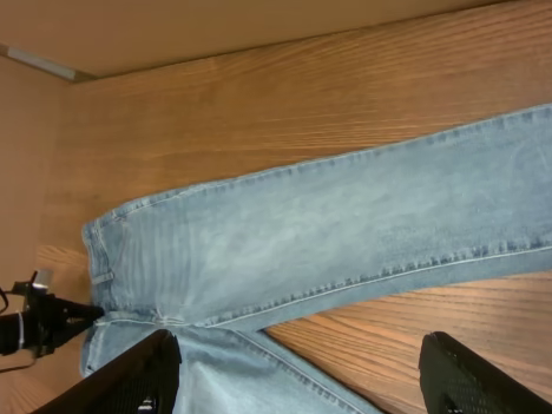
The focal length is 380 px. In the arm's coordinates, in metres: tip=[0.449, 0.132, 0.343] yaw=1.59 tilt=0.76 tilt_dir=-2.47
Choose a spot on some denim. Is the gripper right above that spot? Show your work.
Denim: pixel (533, 190)
Spot straight below the gripper: (468, 289)
Gap right in the image ≈ 0.066 m
Gap up in the image ≈ 0.099 m
Image right, in the arm's axes = (cos(yaw), sin(yaw)) = (cos(1.59), sin(1.59)) = (-0.019, 1.000)
Image up, in the arm's axes = (-sin(yaw), cos(yaw)) = (-1.000, -0.019)
Move = gap right · image right + gap up · image up = 0.066 · (-0.019, 1.000) + 0.099 · (-1.000, -0.019) = (-0.100, 0.064) m
New position = tip + move = (0.449, 0.132) + (-0.100, 0.064) = (0.349, 0.196) m
Length of the move = √((-0.100)² + 0.064²) = 0.119 m
Lined up (within 0.02 m)? 0.119 ≥ 0.02, so no
